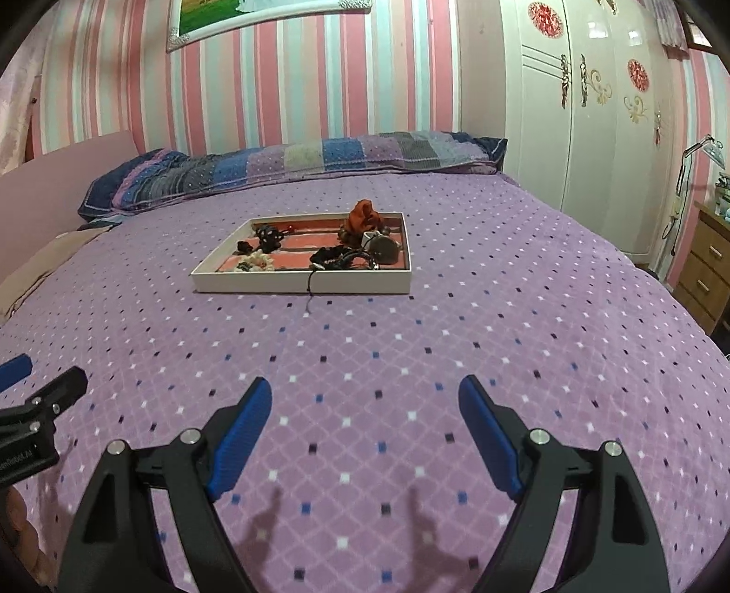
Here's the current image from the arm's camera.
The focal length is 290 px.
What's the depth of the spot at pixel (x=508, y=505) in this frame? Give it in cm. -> 13.7cm
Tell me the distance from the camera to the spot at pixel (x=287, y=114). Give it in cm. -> 143.9cm
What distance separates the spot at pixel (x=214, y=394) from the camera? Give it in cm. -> 23.4cm
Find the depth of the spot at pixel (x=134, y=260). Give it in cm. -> 53.4cm
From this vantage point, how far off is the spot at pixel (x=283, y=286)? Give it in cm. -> 37.9cm
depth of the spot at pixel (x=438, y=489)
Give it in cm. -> 15.8cm
